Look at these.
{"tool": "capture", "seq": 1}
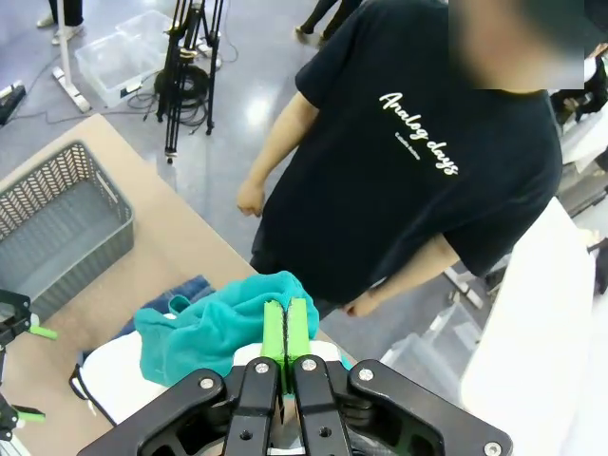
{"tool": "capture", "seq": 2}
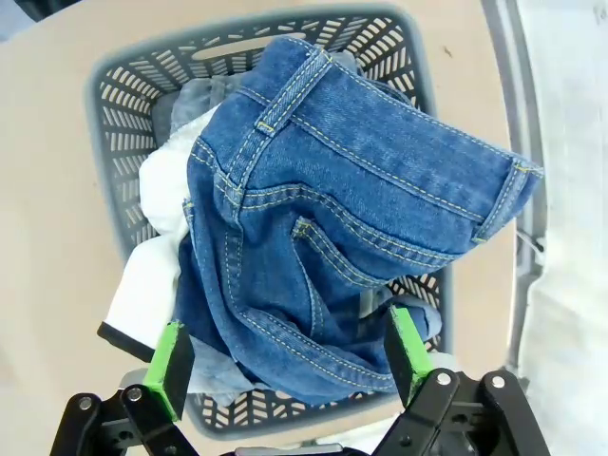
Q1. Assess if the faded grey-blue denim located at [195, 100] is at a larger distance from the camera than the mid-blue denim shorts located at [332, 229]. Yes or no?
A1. yes

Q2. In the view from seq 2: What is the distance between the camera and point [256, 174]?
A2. 0.18 metres

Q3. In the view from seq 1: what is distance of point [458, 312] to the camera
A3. 1.77 metres

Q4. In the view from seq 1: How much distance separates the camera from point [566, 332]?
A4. 1.00 metres

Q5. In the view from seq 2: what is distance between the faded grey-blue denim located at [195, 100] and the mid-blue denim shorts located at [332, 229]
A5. 0.18 metres

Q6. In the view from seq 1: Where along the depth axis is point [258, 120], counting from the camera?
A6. 2.00 metres

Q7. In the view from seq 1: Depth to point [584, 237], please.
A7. 1.42 metres

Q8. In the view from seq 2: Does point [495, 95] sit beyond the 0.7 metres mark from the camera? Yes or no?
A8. no

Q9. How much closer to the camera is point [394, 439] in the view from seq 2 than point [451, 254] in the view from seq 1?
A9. 0.49 metres

